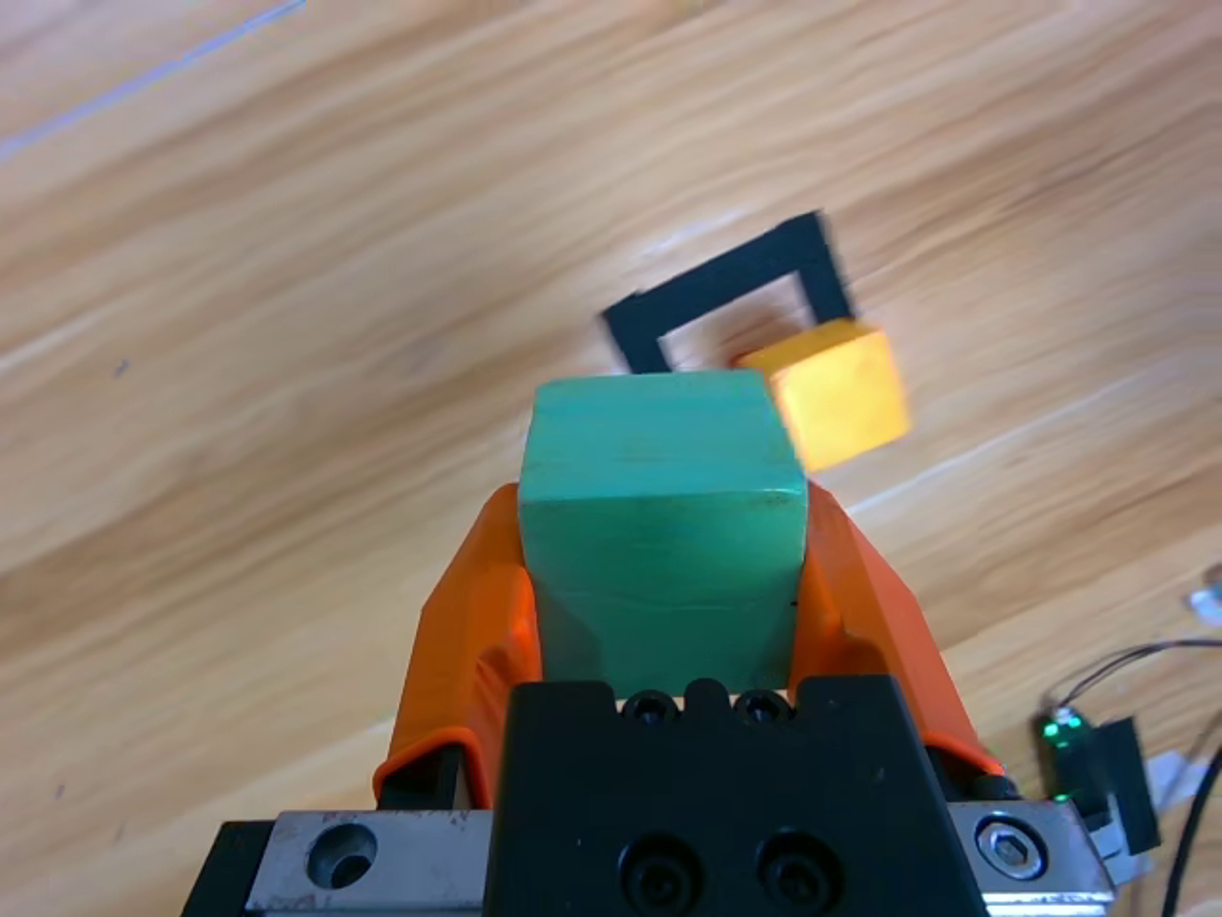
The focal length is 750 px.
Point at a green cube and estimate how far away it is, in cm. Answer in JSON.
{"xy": [661, 514], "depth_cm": 11.8}
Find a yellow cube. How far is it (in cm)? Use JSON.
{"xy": [829, 392], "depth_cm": 25.2}
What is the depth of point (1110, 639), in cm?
37.7
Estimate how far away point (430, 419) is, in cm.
32.3
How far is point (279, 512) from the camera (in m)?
0.33
